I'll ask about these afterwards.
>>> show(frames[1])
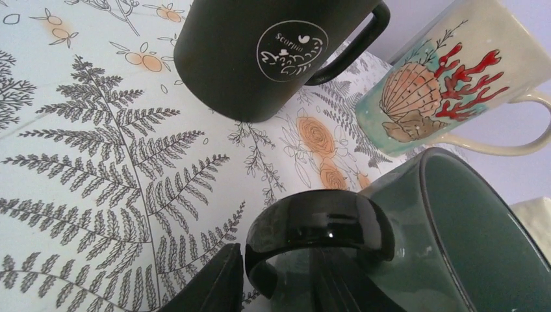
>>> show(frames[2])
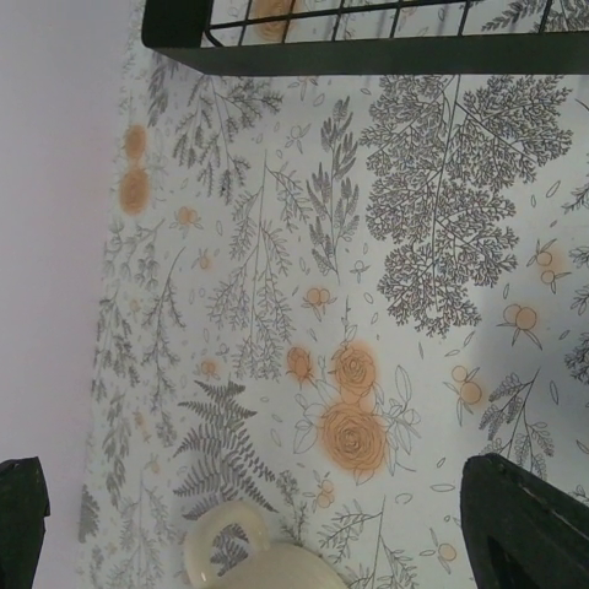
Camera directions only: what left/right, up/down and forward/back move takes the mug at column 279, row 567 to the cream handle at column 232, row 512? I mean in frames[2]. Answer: Left: 29mm; up: 28mm; forward: 14mm.
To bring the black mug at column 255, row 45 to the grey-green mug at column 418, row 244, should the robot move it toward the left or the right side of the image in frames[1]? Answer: Right.
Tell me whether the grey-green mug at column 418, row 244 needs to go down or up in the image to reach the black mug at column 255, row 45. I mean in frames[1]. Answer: Up.
